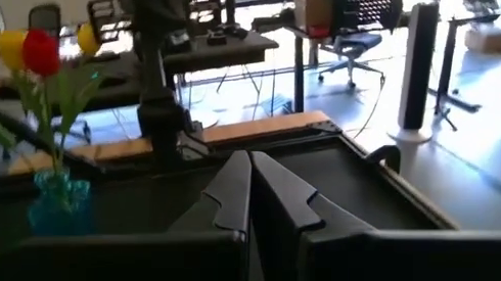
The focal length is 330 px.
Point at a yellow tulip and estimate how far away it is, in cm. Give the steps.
Position in the image: (10, 38)
Edge pixels: (11, 31), (11, 69)
Size in pixels = 69 - 31 = 38 px
Physical size ≈ 4.0 cm
Depth = focal length × physical size / size in pixels = 330 × 4.0 / 38 = 34.7 cm
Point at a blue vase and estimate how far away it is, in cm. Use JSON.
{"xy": [60, 209], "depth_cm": 45.1}
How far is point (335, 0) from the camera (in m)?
2.243
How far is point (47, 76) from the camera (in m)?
0.346
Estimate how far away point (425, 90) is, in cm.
240.5
